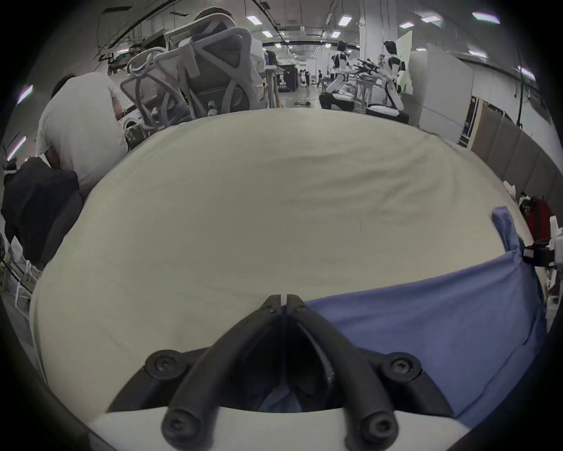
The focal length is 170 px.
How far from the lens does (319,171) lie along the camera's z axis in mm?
261

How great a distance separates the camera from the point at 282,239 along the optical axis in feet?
0.61

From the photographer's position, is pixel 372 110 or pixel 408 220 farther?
pixel 372 110

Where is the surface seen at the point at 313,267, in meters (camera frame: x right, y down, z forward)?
(0.031, 0.041, 0.161)

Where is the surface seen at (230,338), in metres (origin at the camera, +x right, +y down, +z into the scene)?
(-0.024, 0.052, 0.064)

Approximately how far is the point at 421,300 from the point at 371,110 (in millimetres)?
2936

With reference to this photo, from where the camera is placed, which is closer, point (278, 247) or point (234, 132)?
point (278, 247)

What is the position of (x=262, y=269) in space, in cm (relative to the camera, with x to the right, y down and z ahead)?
(-1.9, 4.3, 16.4)

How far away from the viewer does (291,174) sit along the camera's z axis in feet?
0.85

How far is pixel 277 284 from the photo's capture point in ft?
0.50

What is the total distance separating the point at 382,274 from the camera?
148 mm

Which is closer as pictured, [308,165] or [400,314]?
[400,314]

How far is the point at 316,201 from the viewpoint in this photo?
8.59 inches

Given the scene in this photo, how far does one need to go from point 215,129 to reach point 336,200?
0.47 metres

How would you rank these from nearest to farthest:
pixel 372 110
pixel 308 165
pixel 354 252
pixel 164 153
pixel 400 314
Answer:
pixel 400 314, pixel 354 252, pixel 308 165, pixel 164 153, pixel 372 110

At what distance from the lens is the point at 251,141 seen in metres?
0.36

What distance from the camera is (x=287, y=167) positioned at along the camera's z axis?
275 millimetres

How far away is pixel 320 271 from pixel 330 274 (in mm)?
11

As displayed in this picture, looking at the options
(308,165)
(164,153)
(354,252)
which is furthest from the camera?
(164,153)

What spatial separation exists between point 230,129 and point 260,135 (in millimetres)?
137

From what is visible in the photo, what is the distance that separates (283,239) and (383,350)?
15.0cm

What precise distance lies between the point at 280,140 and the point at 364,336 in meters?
0.38

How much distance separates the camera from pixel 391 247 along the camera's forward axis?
166 mm
